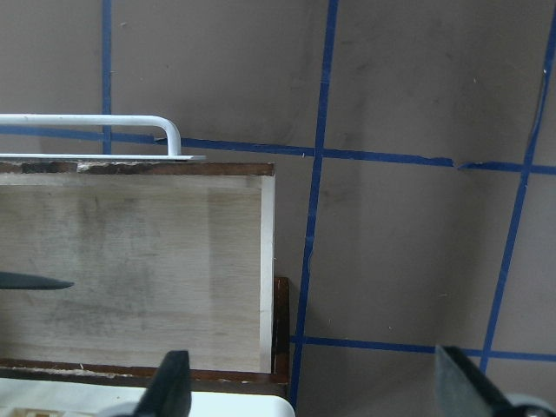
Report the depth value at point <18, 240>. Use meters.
0.360 meters
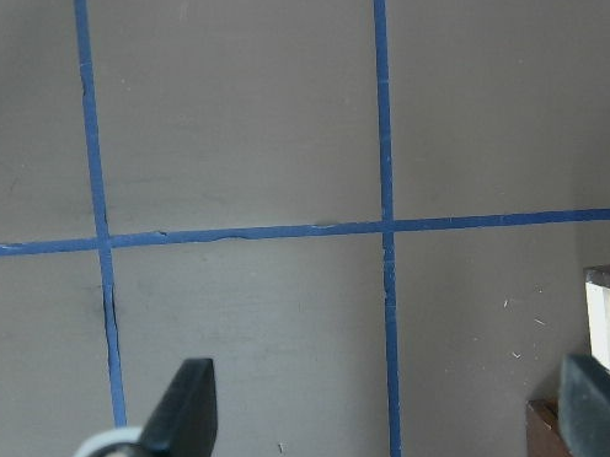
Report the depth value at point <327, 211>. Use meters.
0.482 meters
